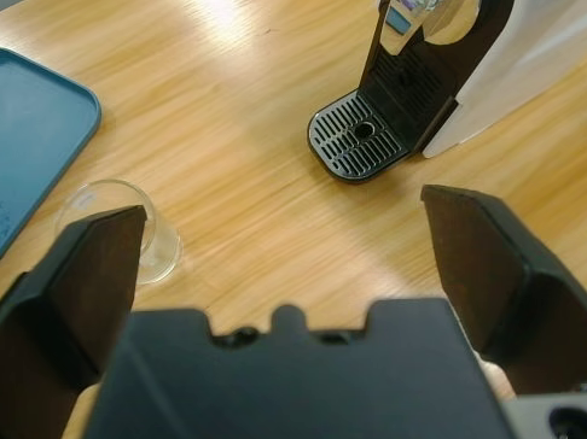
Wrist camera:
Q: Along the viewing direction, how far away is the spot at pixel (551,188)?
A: Its depth is about 36.6 centimetres.
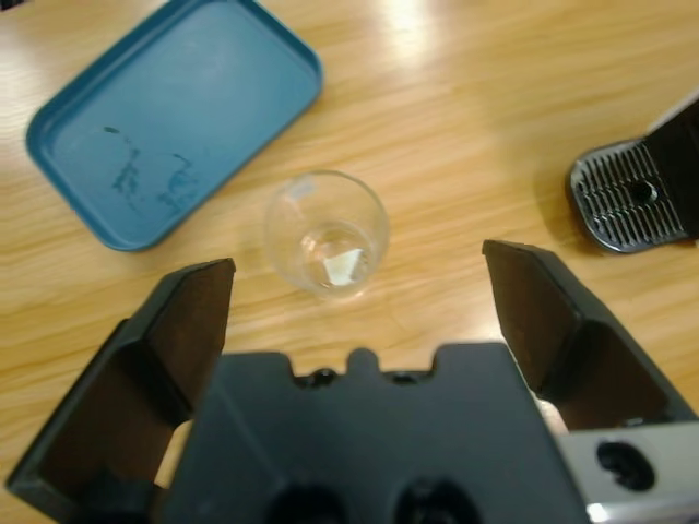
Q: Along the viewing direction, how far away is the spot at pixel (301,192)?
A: Its depth is about 19.9 centimetres.
